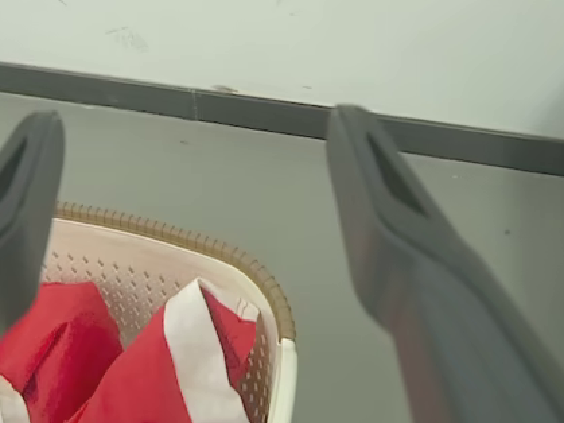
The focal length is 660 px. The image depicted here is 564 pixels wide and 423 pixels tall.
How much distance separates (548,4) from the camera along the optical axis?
0.545 meters

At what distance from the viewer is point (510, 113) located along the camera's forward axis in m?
0.645

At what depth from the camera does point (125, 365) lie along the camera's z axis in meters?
0.426

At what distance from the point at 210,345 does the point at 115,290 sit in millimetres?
117

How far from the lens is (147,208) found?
0.664 meters

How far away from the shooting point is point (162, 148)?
0.718 metres

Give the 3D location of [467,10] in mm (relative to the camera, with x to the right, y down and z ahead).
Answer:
(152, -167, 564)

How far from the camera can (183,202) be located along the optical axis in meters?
0.672

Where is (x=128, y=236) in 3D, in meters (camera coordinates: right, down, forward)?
(-0.105, 0.018, 0.458)

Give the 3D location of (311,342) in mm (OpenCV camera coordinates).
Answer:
(22, 106, 583)

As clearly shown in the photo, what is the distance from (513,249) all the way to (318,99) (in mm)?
221

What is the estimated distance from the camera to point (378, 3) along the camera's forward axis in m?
0.574

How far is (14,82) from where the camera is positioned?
758 millimetres

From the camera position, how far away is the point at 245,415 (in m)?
0.452
